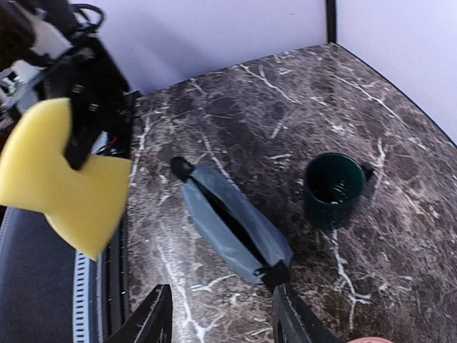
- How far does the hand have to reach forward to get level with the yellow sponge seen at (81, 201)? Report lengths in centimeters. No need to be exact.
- Approximately 4cm.
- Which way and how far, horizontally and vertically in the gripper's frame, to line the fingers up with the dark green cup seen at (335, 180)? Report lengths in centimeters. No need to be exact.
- It's 18cm to the right and 8cm down.
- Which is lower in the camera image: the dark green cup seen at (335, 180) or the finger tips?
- In the camera image, the finger tips appear lower than the dark green cup seen at (335, 180).
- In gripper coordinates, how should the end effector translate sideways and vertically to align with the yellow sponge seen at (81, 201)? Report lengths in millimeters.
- Move the gripper 76mm to the left and 22mm up.
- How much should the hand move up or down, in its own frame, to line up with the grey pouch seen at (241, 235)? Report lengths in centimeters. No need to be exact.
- The up/down offset of the grey pouch seen at (241, 235) from the tool axis, in the tool frame, is 11cm down.
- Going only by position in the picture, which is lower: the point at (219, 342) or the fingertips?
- The point at (219, 342) is lower in the picture.
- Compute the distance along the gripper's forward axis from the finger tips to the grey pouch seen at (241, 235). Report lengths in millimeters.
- 166mm from the fingertips.
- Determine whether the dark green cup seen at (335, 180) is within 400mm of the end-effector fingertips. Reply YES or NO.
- YES
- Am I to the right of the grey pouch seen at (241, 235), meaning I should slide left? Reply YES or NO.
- NO
